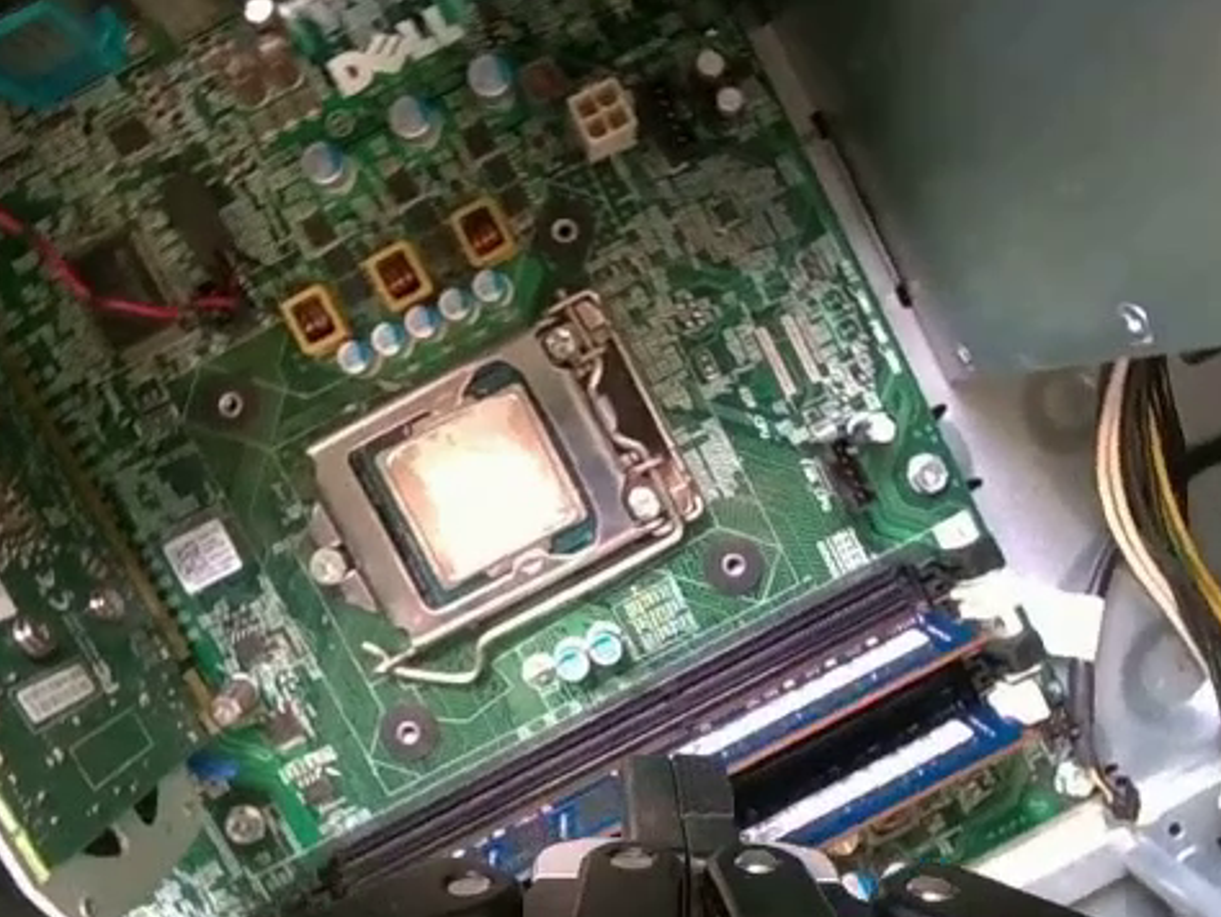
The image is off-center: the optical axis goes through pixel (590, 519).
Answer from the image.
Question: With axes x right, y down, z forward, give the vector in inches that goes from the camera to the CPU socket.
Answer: (-0.5, -0.3, 7.9)

